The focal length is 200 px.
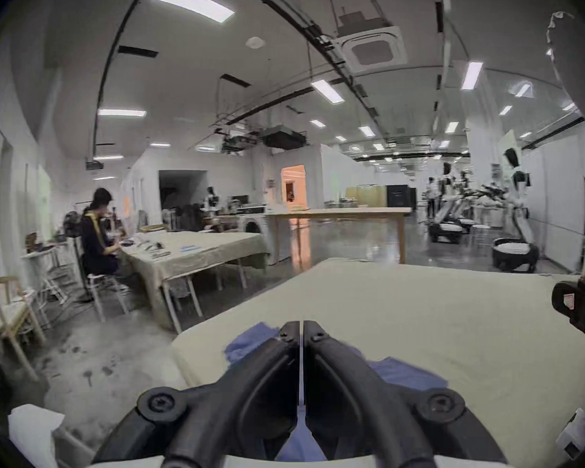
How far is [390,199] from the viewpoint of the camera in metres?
7.08

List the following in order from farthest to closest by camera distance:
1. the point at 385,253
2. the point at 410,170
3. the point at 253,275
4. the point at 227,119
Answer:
1. the point at 410,170
2. the point at 227,119
3. the point at 385,253
4. the point at 253,275

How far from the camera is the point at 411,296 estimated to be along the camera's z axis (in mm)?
696

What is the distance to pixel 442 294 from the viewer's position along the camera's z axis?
2.165 feet

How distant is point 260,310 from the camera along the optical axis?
744 mm

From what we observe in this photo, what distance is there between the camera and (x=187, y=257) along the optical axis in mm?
1291

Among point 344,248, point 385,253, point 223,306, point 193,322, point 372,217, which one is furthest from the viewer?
point 344,248

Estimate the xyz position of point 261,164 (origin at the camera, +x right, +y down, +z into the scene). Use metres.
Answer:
(-1.243, -2.761, 7.479)

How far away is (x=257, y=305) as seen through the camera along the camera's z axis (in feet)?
2.58

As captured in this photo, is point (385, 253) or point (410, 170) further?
point (410, 170)

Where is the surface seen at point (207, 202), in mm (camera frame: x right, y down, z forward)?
(-2442, -915, 5316)

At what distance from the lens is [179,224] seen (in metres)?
5.64

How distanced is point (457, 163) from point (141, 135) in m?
11.67

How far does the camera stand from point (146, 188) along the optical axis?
488.0cm

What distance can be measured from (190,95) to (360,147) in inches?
273.03

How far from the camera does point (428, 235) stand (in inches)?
137.94

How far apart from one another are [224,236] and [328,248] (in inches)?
87.40

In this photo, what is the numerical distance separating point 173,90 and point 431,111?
9112 mm

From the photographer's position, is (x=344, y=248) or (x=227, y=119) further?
(x=227, y=119)

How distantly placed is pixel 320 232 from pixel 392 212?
3.89 m

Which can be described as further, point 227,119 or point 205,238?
point 227,119

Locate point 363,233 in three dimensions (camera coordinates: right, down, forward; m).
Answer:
(1.867, -0.008, 4.981)

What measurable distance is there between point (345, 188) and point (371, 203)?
4.353ft
